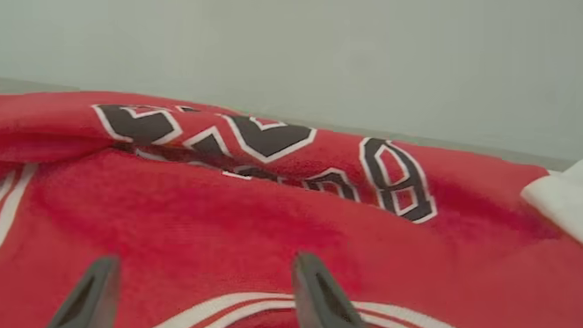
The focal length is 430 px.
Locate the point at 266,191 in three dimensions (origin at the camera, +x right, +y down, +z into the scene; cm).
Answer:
(-1.1, 1.2, 19.5)

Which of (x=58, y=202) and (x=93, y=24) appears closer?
(x=58, y=202)

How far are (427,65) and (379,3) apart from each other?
0.253ft

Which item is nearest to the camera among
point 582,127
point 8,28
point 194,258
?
point 194,258

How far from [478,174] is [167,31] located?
43.0cm

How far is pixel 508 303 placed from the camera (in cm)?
17.8

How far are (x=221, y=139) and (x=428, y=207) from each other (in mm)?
103

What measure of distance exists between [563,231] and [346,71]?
1.062ft

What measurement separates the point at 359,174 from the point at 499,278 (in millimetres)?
74

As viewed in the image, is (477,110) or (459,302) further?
(477,110)

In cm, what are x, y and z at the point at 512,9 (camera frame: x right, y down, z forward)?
(19.4, -13.4, 45.2)

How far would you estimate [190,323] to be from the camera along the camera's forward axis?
141 mm

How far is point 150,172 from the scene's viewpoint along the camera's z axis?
0.646 ft

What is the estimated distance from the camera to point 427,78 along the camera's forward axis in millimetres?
492

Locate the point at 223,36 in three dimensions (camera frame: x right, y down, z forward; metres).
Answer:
(-0.079, -0.143, 0.527)

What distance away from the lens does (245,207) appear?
191 millimetres

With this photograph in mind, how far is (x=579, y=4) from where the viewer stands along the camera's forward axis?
0.437 m

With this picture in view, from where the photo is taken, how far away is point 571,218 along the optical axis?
216 mm

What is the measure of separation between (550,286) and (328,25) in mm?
369

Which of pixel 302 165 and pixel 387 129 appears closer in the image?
pixel 302 165

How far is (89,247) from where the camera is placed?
0.176 m

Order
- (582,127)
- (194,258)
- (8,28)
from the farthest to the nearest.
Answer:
(8,28) > (582,127) > (194,258)

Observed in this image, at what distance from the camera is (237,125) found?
0.212m
